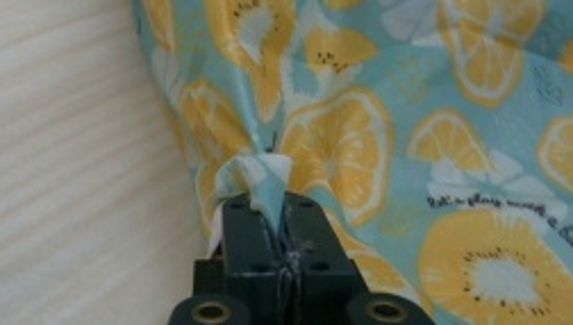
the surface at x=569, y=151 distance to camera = 211 mm
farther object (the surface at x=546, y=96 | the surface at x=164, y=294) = the surface at x=546, y=96
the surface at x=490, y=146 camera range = 200 mm
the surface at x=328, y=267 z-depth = 82 mm
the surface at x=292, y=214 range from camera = 104 mm
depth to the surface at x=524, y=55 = 224 mm
